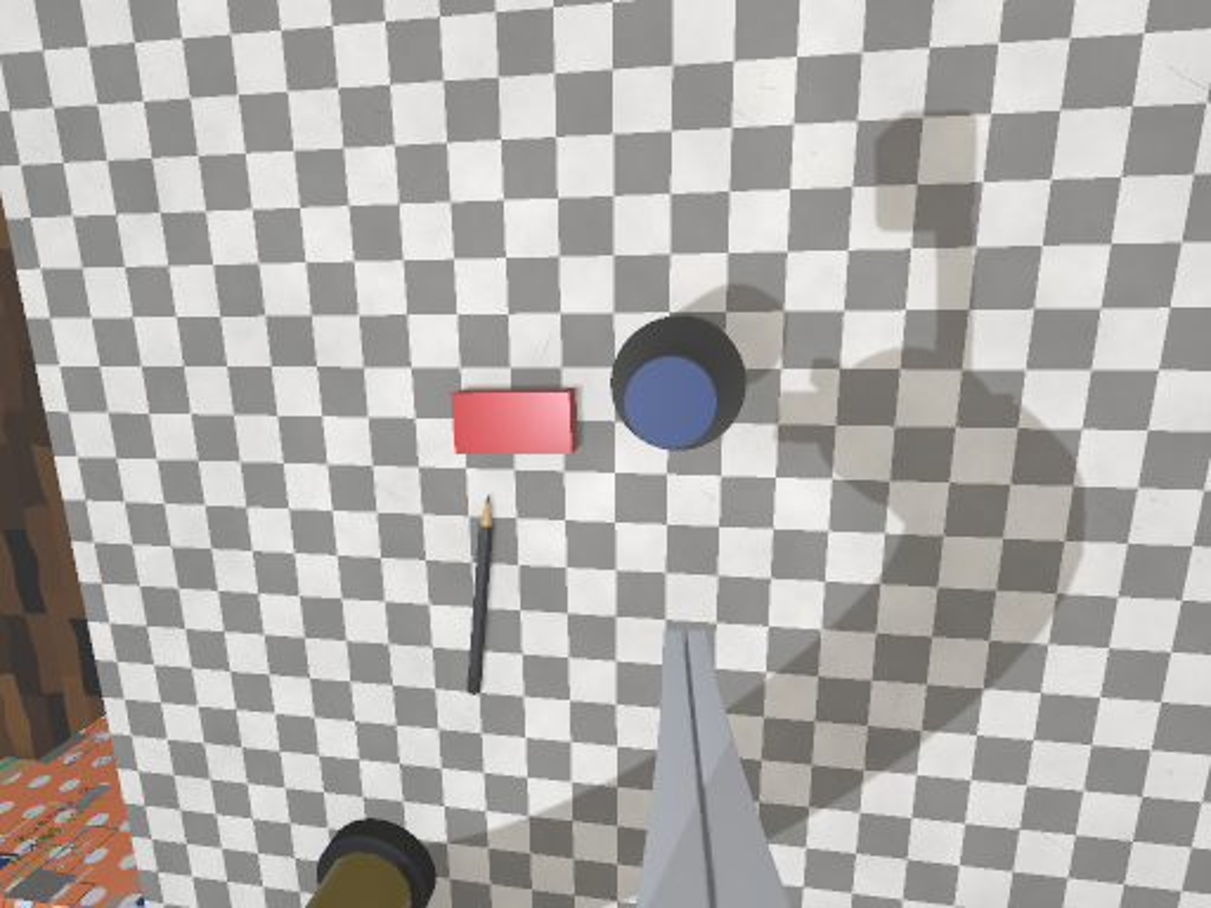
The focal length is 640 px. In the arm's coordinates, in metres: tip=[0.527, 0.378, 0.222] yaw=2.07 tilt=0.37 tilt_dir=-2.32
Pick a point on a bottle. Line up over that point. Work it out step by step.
Bottle: pixel (677, 384)
Going straight down, the gripper lands at: (699, 418)
Gap right in the image ≈ -0.005 m
Gap up in the image ≈ 0.040 m
Image right, in the arm's axes = (cos(yaw), sin(yaw)) = (cos(2.07), sin(2.07)) = (-0.479, 0.878)
Image up, in the arm's axes = (-sin(yaw), cos(yaw)) = (-0.878, -0.479)
Move = gap right * image right + gap up * image up = -0.005 * (-0.479, 0.878) + 0.040 * (-0.878, -0.479) = (-0.033, -0.024) m
Target = tip + move = (0.527, 0.378) + (-0.033, -0.024) = (0.494, 0.354) m
Distance to move = sqrt((-0.033)^2 + (-0.024)^2) = 0.041 m
Already lined up (within 0.02 m)? 0.041 >= 0.02, so no
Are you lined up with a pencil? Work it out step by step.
Pencil: pixel (481, 601)
Going straight down, the gripper lands at: (699, 418)
Gap right in the image ≈ -0.143 m
Gap up in the image ≈ -0.122 m
Image right, in the arm's axes = (cos(yaw), sin(yaw)) = (cos(2.07), sin(2.07)) = (-0.479, 0.878)
Image up, in the arm's axes = (-sin(yaw), cos(yaw)) = (-0.878, -0.479)
Move = gap right * image right + gap up * image up = -0.143 * (-0.479, 0.878) + (-0.122) * (-0.878, -0.479) = (0.176, -0.067) m
Target = tip + move = (0.527, 0.378) + (0.176, -0.067) = (0.703, 0.311) m
Distance to move = sqrt(0.176^2 + (-0.067)^2) = 0.188 m
Lined up (within 0.02 m)? 0.188 >= 0.02, so no
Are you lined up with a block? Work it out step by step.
Block: pixel (514, 422)
Going straight down, the gripper lands at: (699, 418)
Gap right in the image ≈ -0.110 m
Gap up in the image ≈ 0.001 m
Image right, in the arm's axes = (cos(yaw), sin(yaw)) = (cos(2.07), sin(2.07)) = (-0.479, 0.878)
Image up, in the arm's axes = (-sin(yaw), cos(yaw)) = (-0.878, -0.479)
Move = gap right * image right + gap up * image up = -0.110 * (-0.479, 0.878) + 0.001 * (-0.878, -0.479) = (0.052, -0.097) m
Target = tip + move = (0.527, 0.378) + (0.052, -0.097) = (0.579, 0.281) m
Distance to move = sqrt(0.052^2 + (-0.097)^2) = 0.110 m
Lined up (within 0.02 m)? 0.110 >= 0.02, so no
